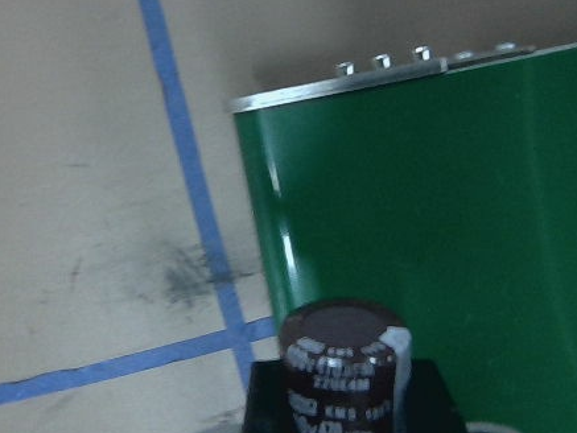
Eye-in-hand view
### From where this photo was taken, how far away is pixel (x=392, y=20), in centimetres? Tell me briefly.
In this image, the depth of pixel (x=392, y=20) is roughly 28.3cm.

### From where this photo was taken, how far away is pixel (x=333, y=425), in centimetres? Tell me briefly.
In this image, the depth of pixel (x=333, y=425) is roughly 13.7cm.

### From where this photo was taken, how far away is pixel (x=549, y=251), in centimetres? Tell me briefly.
In this image, the depth of pixel (x=549, y=251) is roughly 23.5cm.

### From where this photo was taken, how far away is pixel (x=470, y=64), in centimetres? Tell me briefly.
In this image, the depth of pixel (x=470, y=64) is roughly 22.1cm.

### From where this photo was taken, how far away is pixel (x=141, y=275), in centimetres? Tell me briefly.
In this image, the depth of pixel (x=141, y=275) is roughly 30.9cm.

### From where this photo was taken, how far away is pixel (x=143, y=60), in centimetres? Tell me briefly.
In this image, the depth of pixel (x=143, y=60) is roughly 28.8cm.

